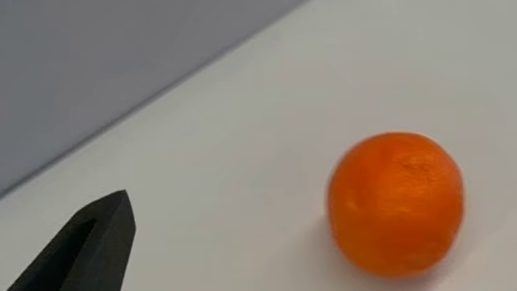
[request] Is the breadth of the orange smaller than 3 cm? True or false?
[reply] false
